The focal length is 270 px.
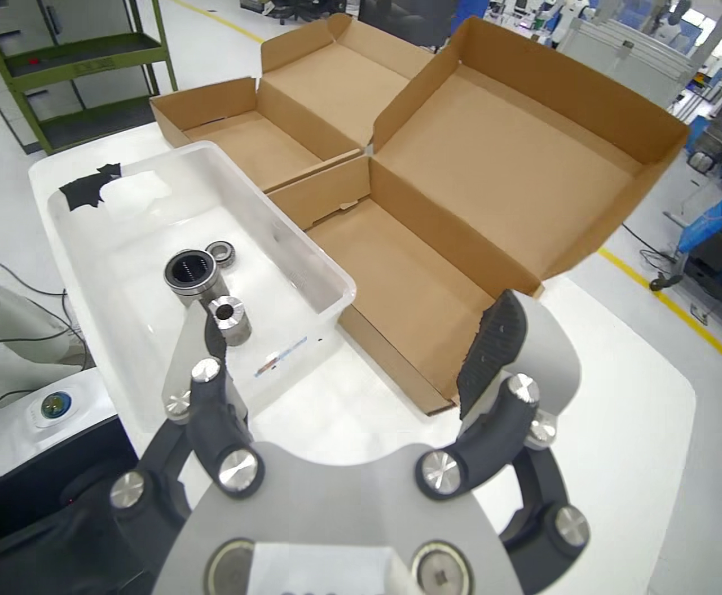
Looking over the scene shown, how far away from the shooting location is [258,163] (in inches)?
18.83

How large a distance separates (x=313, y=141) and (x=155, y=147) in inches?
11.26

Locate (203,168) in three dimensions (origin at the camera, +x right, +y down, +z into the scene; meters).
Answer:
(-0.200, -0.160, 0.364)

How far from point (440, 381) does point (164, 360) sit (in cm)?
30.9

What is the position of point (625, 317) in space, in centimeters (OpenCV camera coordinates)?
(136.9, 16.1, 122.7)

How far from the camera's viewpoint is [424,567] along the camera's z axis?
44mm

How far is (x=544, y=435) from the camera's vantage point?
0.236 feet

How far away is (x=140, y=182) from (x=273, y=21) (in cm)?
390.3

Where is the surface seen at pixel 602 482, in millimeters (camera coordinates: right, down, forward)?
(283, 220, 266)

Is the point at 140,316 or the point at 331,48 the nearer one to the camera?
the point at 140,316

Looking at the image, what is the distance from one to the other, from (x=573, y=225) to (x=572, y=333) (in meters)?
0.16

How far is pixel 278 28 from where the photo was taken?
9.005ft

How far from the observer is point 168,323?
1.013 ft

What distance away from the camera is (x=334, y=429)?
0.27 metres

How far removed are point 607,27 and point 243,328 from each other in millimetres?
3053

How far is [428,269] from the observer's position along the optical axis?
0.40 m

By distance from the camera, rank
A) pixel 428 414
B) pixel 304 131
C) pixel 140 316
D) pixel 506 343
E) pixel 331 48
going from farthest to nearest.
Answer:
pixel 331 48 > pixel 304 131 > pixel 140 316 > pixel 428 414 > pixel 506 343

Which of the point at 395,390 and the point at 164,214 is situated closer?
the point at 395,390

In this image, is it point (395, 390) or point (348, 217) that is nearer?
point (395, 390)

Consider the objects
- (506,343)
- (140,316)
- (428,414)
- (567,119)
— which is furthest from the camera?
(567,119)

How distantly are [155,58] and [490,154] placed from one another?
1.53m

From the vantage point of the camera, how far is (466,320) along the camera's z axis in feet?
1.17

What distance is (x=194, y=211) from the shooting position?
1.310ft
